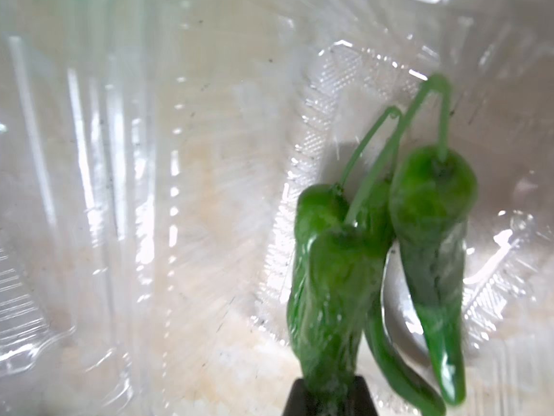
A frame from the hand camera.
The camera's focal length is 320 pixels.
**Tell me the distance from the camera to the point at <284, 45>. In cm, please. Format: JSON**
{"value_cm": 12.2}

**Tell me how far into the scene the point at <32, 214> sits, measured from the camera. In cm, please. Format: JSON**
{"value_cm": 25.7}

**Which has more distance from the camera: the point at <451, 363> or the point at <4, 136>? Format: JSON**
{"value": "point at <4, 136>"}

